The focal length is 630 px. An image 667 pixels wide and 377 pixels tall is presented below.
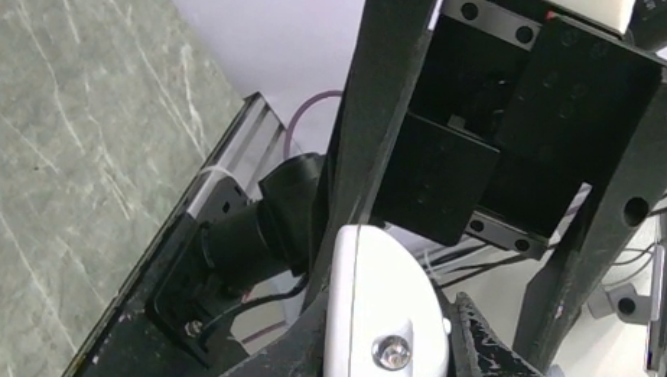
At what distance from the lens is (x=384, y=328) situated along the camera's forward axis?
3.66 inches

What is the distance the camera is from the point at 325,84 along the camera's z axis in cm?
75.4

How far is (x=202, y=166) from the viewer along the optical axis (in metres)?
0.61

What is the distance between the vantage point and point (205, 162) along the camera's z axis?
613 millimetres

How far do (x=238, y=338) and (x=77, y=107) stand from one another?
0.702 feet

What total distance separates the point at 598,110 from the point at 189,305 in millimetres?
361

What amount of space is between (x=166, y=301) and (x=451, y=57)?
1.044ft

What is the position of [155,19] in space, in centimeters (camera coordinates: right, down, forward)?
(-16.8, -16.2, 64.7)

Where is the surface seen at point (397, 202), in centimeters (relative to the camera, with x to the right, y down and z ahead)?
(2.5, 0.6, 23.6)

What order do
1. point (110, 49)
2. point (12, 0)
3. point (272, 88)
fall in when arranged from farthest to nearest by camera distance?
1. point (272, 88)
2. point (110, 49)
3. point (12, 0)

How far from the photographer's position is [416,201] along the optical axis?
0.768 ft

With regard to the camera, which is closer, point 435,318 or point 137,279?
point 435,318

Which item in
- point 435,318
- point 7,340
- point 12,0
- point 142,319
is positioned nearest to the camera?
point 435,318

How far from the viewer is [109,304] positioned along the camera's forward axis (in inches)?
16.82

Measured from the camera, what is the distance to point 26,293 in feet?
1.24

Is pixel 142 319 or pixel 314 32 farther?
pixel 314 32

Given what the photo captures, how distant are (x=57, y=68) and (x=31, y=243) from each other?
0.499ft

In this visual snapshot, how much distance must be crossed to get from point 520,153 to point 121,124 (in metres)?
0.39

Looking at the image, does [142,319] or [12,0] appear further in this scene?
[12,0]

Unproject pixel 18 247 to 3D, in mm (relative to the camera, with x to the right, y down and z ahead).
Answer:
(-179, 35, 388)

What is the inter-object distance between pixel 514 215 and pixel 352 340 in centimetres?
16.2

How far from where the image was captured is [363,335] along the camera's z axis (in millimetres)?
92

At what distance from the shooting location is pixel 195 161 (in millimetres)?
594
